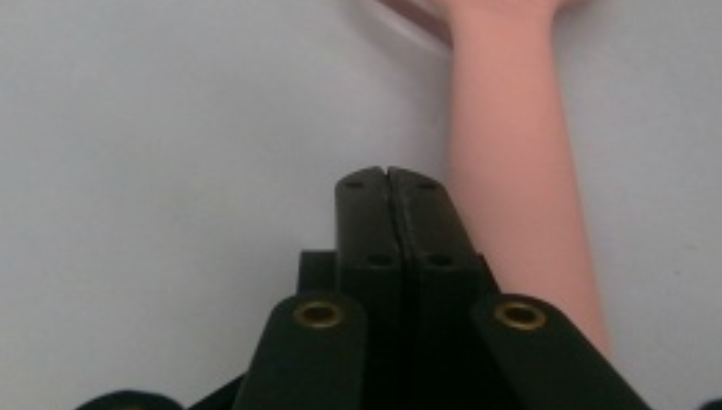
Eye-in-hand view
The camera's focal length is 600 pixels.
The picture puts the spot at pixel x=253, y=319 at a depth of 4.6 inches.
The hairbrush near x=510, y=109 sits 4.0 inches from the camera.
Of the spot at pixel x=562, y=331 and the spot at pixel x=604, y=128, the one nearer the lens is the spot at pixel x=562, y=331.
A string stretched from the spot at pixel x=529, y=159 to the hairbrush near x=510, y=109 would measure 0.4 inches.
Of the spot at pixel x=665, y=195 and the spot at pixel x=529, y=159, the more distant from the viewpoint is the spot at pixel x=665, y=195.
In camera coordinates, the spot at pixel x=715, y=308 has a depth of 5.0 inches.
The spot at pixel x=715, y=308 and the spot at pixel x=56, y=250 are 5.3 inches apart.
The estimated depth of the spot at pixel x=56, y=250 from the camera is 4.7 inches.
